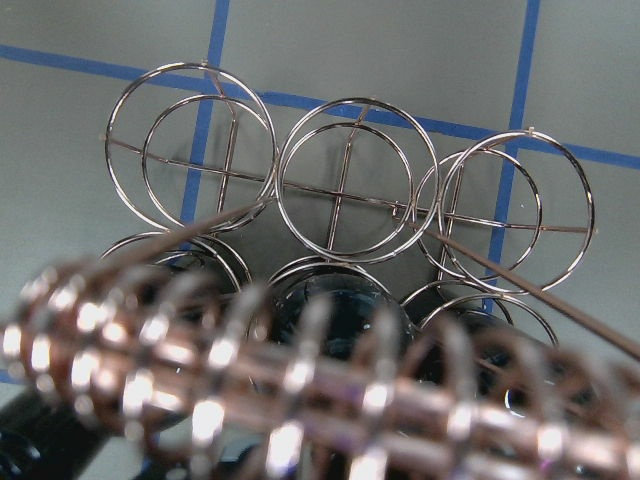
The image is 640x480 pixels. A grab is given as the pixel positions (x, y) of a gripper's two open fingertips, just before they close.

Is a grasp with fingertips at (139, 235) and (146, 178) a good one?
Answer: No

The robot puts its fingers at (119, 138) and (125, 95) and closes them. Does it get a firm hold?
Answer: No

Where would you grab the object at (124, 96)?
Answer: [[101, 133], [144, 142]]

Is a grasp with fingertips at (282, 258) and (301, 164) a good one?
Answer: Yes

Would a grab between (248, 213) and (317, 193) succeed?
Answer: Yes

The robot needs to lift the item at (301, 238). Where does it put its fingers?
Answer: [[263, 215], [306, 199]]

